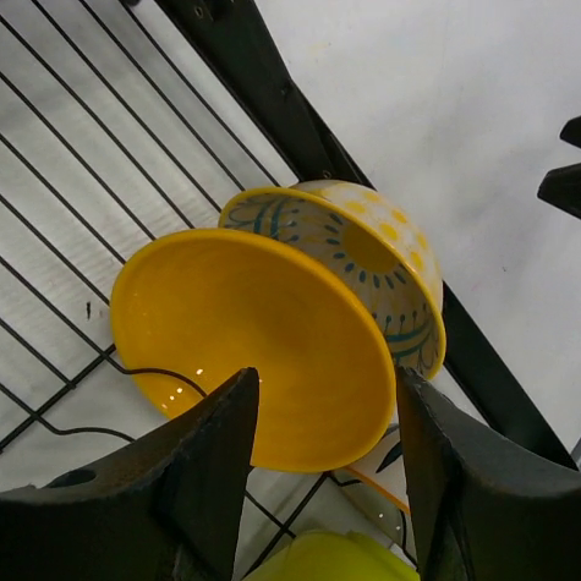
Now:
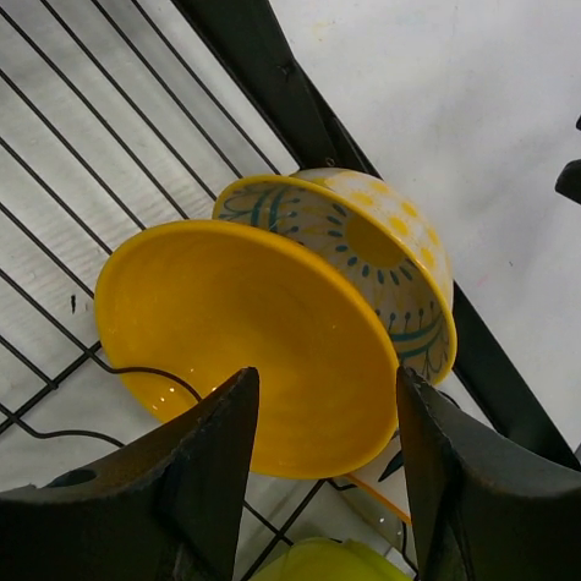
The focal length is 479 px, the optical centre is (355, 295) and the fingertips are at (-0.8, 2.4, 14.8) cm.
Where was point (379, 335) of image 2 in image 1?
[375, 337]
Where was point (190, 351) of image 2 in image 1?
[198, 353]
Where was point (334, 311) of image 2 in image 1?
[334, 314]
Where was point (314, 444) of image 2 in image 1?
[316, 439]
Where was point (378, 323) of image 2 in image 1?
[374, 325]
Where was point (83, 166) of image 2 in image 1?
[98, 182]
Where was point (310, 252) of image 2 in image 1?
[310, 259]
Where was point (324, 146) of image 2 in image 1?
[321, 159]
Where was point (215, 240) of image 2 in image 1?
[222, 247]
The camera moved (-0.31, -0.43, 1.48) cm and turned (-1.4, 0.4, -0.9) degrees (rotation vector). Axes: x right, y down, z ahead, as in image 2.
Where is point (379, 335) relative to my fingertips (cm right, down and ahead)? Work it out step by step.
Same point in image 1: (375, 337)
Lens distortion: small
With the camera's turn undone = (375, 337) rotated by (1.4, -0.4, 0.9) degrees = (371, 326)
Shift in y = 326 − 335 = -9 px, too small to triangulate
Depth ≈ 15.5 cm
Right of the camera = (x − centre x) × depth / focal length = (379 − 355) × 15.5 / 479 = 0.8 cm
Down from the camera = (y − centre y) × depth / focal length = (335 − 295) × 15.5 / 479 = 1.3 cm
Offset = (right, down, depth) − fingertips = (0.8, 1.3, 15.5) − (-0.8, 2.4, 14.8) = (1.6, -1.1, 0.7) cm
Would the fingertips close on that exact spot? maybe
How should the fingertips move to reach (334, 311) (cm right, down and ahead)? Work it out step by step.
Same point in image 1: (334, 314)
Lens distortion: small
With the camera's turn undone = (334, 314) rotated by (1.4, -0.4, 0.9) degrees = (330, 302)
Shift in y = 302 − 311 = -9 px, too small to triangulate
Depth ≈ 16.6 cm
Right of the camera = (x − centre x) × depth / focal length = (334 − 355) × 16.6 / 479 = -0.7 cm
Down from the camera = (y − centre y) × depth / focal length = (311 − 295) × 16.6 / 479 = 0.6 cm
Offset = (right, down, depth) − fingertips = (-0.7, 0.6, 16.6) − (-0.8, 2.4, 14.8) = (0.1, -1.8, 1.8) cm
Would the fingertips close on that exact spot? no
